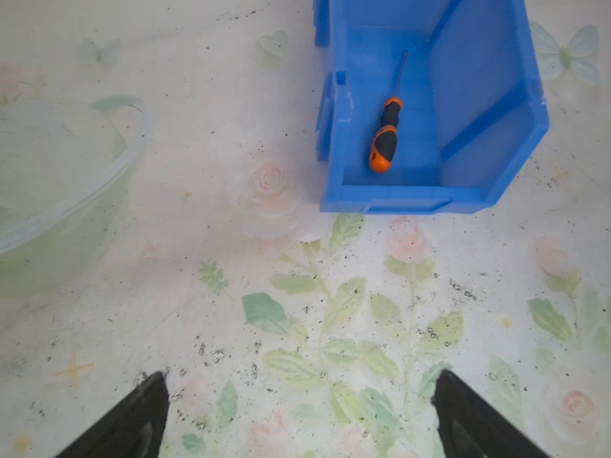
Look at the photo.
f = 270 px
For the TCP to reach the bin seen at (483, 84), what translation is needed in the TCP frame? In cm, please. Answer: 16.7 right, then 9.2 up, then 21.7 forward
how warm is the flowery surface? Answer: can't tell from a photo
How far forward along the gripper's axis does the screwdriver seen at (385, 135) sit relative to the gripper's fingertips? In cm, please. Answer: 23.6
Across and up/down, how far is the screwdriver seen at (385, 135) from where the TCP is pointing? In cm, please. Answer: 8.7 right, then 4.8 up
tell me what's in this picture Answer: an orange and black screwdriver lies in an open blue bin, with part of a clear, rounded container off to the left.
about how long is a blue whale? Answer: a full-grown blue whale is usually around 25 metres long.
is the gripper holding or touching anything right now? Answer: no, nothing
